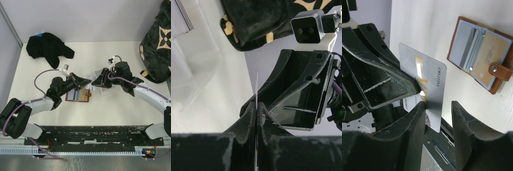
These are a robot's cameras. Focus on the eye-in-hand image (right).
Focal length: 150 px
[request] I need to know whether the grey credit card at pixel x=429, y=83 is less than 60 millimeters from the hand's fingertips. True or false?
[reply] true
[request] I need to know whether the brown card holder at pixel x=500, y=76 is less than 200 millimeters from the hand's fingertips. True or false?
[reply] true
